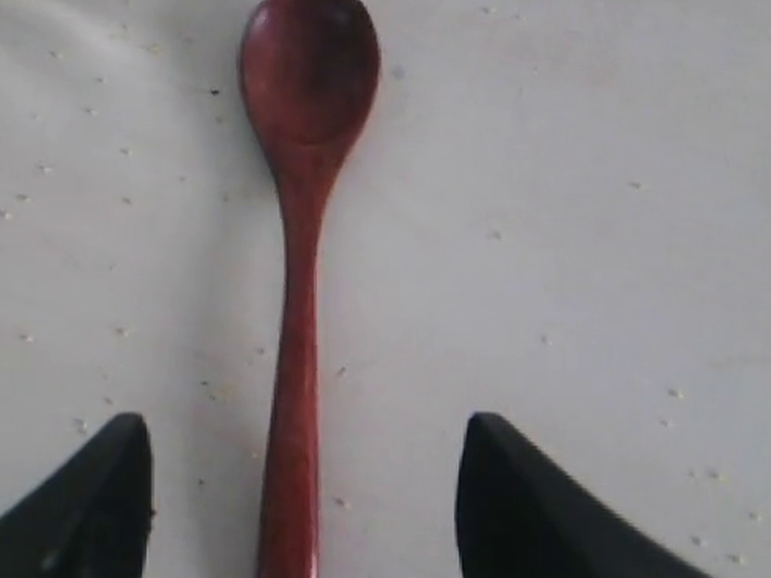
To reach the small dark reddish-brown wooden spoon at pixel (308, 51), how far do I go left or right, up or down, forward or back? Right: 1mm, then up: 50mm, then forward: 137mm
